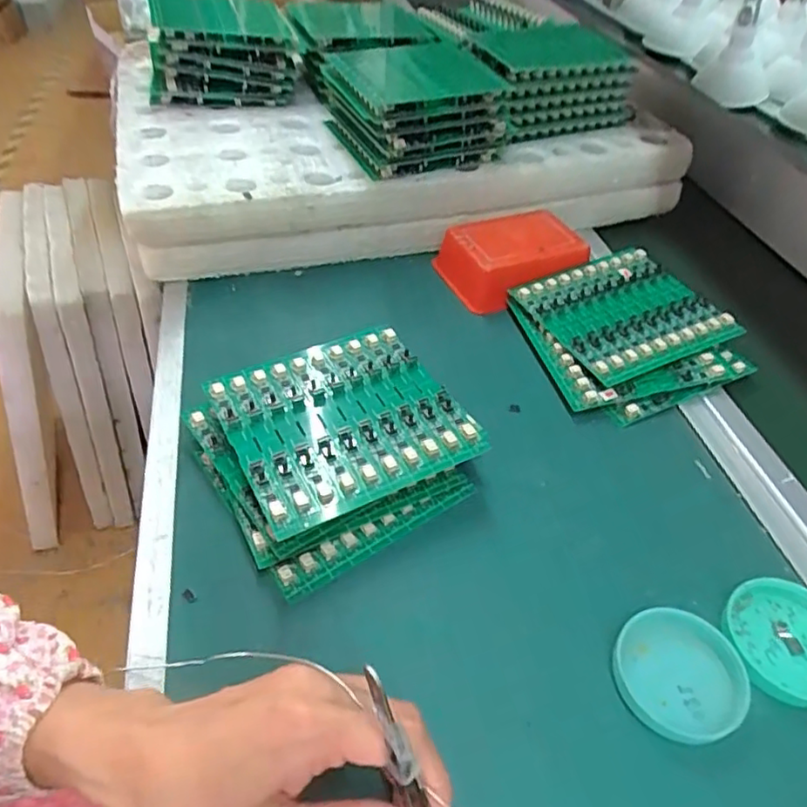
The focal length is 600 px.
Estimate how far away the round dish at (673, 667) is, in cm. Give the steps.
Opposite edges: (613, 676), (748, 676)
Actual span ≈ 7.0 cm
Span in pixels = 748 - 613 = 135 px
Distance = focal length × actual span / span in pixels = 600 × 7.0 / 135 = 31.1 cm
